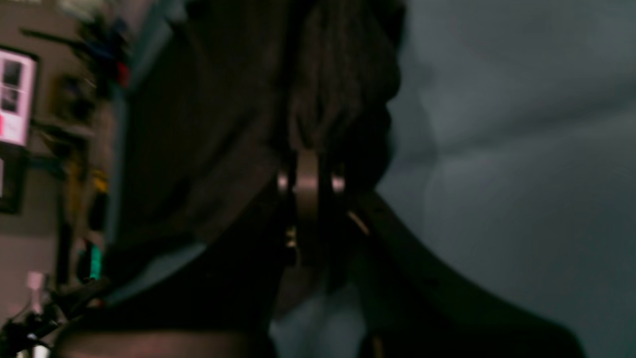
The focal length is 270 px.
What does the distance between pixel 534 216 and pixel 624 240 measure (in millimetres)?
24

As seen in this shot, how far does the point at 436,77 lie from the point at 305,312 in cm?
14.8

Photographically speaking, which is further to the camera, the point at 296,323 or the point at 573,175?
the point at 296,323

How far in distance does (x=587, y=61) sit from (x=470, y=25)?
0.048 m

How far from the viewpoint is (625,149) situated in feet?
0.288

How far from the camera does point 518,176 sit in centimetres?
10.7

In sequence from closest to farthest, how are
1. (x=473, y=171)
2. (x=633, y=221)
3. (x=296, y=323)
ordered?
1. (x=633, y=221)
2. (x=473, y=171)
3. (x=296, y=323)

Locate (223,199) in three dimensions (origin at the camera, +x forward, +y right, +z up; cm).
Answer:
(21.2, -7.3, -1.5)

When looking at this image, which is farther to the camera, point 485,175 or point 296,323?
point 296,323

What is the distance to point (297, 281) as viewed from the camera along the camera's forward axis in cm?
16.5

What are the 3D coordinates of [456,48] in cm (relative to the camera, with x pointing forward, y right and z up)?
(12.7, 6.5, 6.0)

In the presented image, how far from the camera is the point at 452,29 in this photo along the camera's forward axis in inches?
5.08

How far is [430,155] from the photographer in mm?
130

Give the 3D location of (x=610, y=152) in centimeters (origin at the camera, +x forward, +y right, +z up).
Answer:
(9.0, 9.8, 0.9)

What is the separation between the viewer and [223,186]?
21.4cm

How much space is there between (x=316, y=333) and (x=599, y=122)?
160 mm

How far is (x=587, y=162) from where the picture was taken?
94 millimetres

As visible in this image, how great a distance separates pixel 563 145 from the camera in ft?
0.323

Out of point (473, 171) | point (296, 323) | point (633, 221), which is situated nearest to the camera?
point (633, 221)

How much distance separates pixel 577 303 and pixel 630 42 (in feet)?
0.294

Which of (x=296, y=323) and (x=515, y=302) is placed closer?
(x=515, y=302)

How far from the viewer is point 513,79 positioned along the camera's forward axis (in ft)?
0.362

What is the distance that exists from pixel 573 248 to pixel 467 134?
0.183 ft
